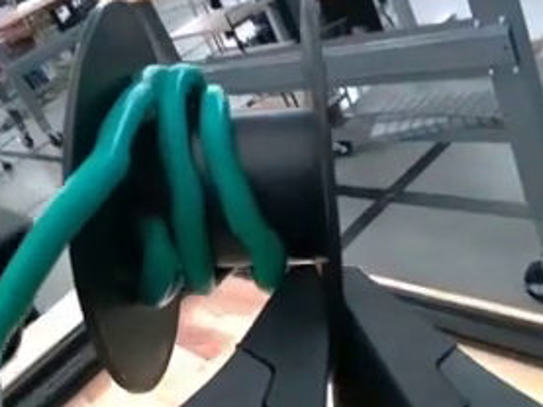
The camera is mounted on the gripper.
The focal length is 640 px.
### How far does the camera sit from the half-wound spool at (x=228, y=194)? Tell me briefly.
103 mm, roughly.

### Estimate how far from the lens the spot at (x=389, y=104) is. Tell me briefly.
The spot at (x=389, y=104) sits about 1655 mm away.

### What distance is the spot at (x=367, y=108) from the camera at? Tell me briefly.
Around 1725 mm.

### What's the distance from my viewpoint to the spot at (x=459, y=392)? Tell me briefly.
It's 65 mm away.

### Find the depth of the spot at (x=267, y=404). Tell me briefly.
It's roughly 62 mm from the lens.

